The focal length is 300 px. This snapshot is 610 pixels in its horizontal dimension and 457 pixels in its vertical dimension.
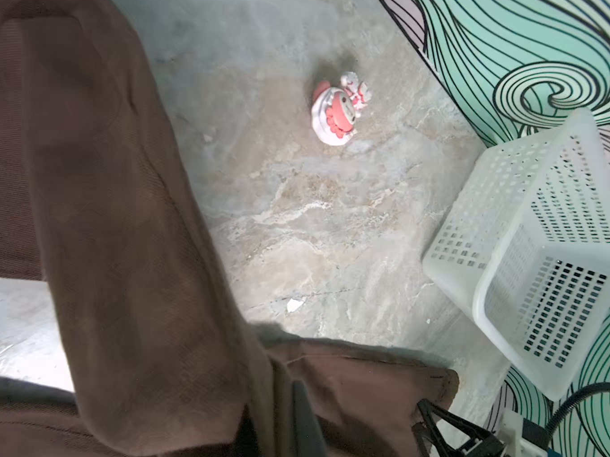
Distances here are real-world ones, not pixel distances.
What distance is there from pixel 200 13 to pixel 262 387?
261 millimetres

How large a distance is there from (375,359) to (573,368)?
332mm

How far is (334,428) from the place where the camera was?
398mm

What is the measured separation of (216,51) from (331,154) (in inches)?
5.76

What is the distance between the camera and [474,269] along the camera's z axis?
35.4 cm

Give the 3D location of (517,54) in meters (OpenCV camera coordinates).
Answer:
(0.227, -0.177, 0.348)

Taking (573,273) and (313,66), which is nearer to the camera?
(313,66)

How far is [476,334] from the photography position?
0.564 m

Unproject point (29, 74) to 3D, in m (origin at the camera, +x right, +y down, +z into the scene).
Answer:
(-0.173, -0.091, 0.170)

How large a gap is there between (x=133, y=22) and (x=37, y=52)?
0.223ft

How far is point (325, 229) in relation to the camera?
13.46 inches

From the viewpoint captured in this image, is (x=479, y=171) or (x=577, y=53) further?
(x=479, y=171)

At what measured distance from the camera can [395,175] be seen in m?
0.383

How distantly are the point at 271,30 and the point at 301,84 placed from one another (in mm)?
52

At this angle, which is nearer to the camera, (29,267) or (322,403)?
(29,267)

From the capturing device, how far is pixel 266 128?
281 millimetres

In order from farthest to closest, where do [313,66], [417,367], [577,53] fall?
1. [417,367]
2. [577,53]
3. [313,66]

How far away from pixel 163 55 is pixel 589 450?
0.876 m

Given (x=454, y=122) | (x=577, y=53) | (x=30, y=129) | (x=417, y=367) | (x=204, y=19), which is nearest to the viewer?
(x=30, y=129)

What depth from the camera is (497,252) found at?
0.337 meters

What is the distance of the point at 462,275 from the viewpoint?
0.366 metres

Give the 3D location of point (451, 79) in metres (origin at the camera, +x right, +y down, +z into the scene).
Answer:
(0.187, -0.181, 0.408)

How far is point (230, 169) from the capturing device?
27.0cm
